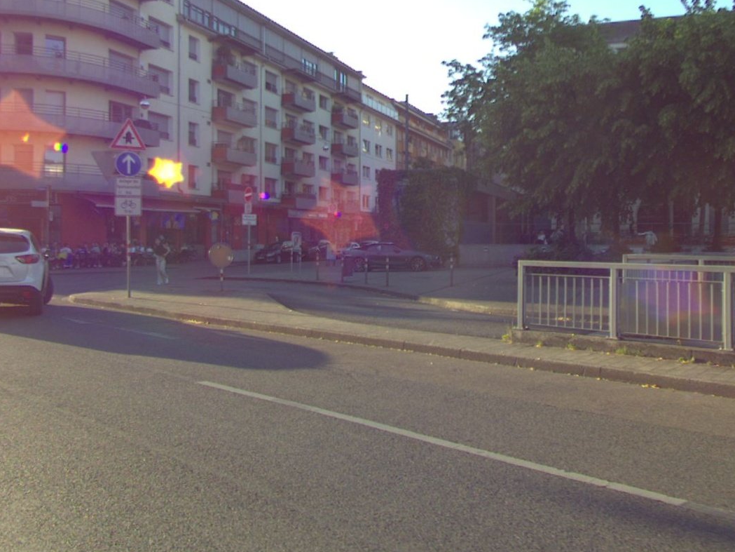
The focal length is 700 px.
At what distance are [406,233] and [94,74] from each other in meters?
18.2

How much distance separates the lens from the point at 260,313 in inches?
557

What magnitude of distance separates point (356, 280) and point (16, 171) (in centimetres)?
1974

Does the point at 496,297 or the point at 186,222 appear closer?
the point at 496,297

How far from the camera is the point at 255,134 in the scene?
54.2m

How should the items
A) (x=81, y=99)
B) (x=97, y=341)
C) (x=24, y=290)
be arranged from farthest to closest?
(x=81, y=99) → (x=24, y=290) → (x=97, y=341)

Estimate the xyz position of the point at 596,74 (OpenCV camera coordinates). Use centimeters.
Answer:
(619, -527, 1823)

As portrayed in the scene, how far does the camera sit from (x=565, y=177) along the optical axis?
18.6 m

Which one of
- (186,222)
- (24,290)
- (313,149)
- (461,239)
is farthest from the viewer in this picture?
(313,149)

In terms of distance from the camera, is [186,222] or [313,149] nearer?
[186,222]

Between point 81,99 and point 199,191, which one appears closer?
point 81,99

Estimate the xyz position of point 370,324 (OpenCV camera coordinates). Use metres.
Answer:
(0.07, 0.84, 12.74)

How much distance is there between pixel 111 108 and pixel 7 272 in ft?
96.4

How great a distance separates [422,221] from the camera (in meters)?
35.6

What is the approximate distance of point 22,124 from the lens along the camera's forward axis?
35.4 m

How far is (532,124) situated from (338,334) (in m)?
11.3

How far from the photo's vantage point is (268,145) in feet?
185

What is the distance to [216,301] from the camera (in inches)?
649

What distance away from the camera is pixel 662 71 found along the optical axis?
58.3ft

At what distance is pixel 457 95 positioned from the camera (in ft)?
120

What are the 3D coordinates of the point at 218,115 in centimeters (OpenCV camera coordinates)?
(-1025, -1078, 4839)

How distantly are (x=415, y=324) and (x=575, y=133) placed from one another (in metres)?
9.08

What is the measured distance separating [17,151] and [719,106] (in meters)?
33.8
